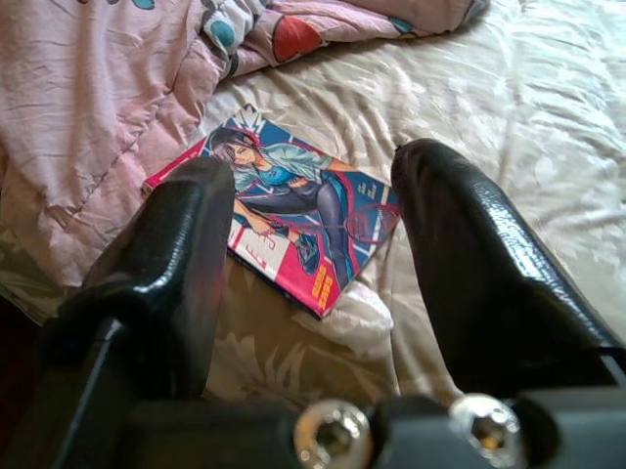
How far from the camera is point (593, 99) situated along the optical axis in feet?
1.778

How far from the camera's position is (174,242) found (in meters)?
0.063

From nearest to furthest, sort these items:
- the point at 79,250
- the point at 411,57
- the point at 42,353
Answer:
the point at 42,353 → the point at 79,250 → the point at 411,57

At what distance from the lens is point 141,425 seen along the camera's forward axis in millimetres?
52

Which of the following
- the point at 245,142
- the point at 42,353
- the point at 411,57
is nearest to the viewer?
the point at 42,353

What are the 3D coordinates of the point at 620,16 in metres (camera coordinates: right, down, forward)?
(0.541, -0.377, 0.684)

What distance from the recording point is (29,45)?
1.165ft

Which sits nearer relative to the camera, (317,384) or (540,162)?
(317,384)

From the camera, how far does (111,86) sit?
37.2cm

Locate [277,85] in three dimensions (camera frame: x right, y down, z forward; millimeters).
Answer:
(-43, -178, 477)

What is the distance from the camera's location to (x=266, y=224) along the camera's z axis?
0.356 metres

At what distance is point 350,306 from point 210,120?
0.251 meters

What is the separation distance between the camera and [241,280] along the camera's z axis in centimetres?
33.9

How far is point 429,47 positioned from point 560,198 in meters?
0.291

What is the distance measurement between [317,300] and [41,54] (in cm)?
33.6

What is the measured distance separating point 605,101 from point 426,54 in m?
0.257

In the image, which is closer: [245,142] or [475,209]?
[475,209]

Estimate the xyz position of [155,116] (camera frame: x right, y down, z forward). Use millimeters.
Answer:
(-157, -114, 389)

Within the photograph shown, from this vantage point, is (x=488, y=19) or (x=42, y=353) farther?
(x=488, y=19)

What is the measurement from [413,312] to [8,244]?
377 mm

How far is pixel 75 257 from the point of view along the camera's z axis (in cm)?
32.9

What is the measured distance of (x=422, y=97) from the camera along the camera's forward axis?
1.644ft

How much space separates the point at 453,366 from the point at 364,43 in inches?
21.83
